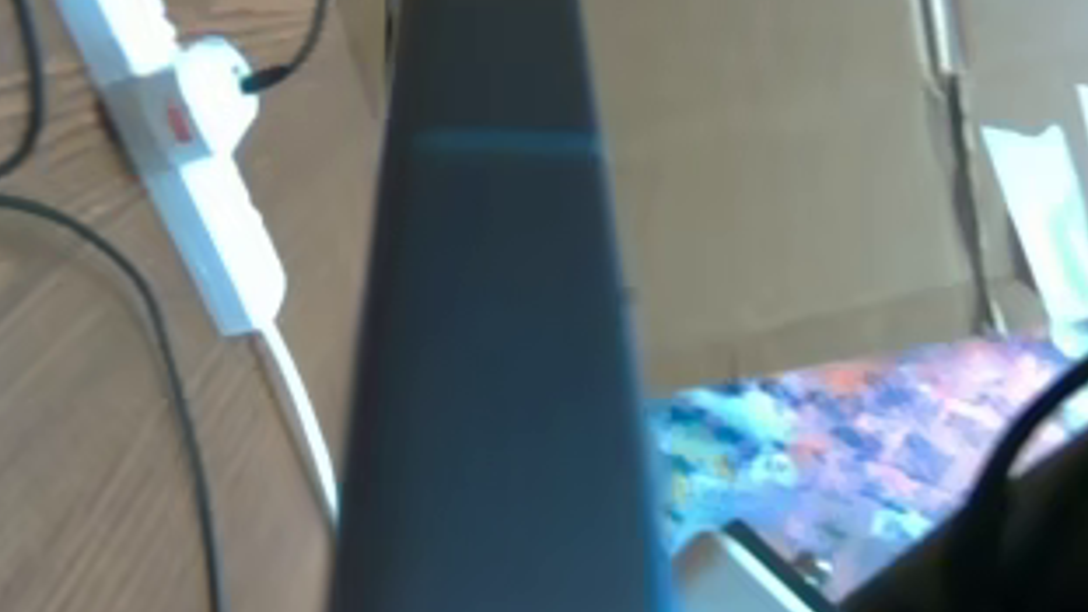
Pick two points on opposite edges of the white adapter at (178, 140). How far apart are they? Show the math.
Actual span ≈ 6.7 cm
Endpoints: (135, 162), (257, 101)
Apparent span = √((257 - 135)² + (162 - 101)²) = 136 px
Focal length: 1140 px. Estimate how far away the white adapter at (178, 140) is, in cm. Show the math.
Distance from the camera = focal length · actual span / apparent span = 1140 · 6.7 / 136 = 56.2 cm
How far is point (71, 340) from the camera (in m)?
0.490
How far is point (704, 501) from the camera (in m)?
1.052
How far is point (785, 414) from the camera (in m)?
0.999
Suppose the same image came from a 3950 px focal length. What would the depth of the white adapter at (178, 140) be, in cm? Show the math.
Distance from the camera = focal length · actual span / apparent span = 3950 · 6.7 / 136 = 194.6 cm
